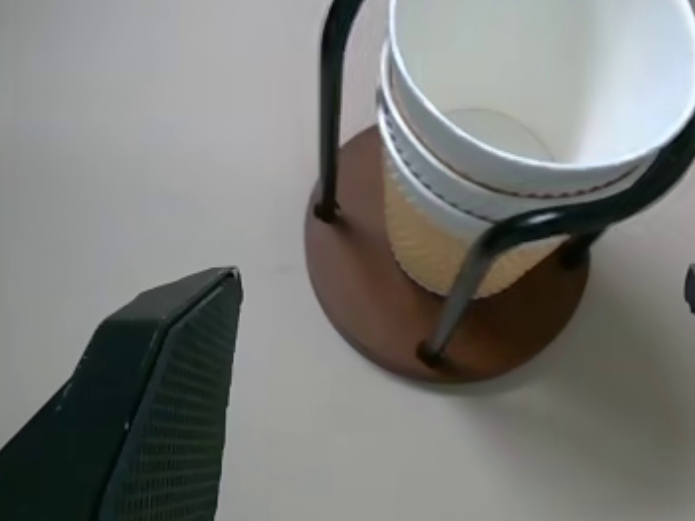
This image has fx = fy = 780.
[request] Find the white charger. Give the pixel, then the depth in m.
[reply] I can't tell, because I don't see any white charger.
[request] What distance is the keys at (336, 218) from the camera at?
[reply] I can't tell, because I don't see any keys.
